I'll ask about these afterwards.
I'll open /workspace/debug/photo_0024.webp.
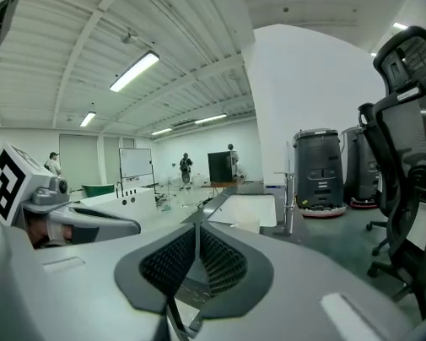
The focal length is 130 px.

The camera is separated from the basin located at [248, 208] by 0.86 meters.
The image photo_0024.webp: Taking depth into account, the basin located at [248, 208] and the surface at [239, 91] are 3.51 meters apart.
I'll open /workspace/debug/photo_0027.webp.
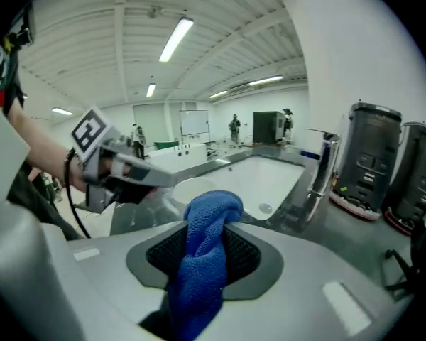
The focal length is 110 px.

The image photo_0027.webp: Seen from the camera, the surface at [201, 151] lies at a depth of 3.04 meters.
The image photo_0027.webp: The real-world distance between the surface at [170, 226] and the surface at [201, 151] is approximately 3.03 meters.
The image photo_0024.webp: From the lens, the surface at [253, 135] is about 4.44 meters away.
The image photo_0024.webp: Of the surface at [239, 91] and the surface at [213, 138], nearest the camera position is the surface at [239, 91].
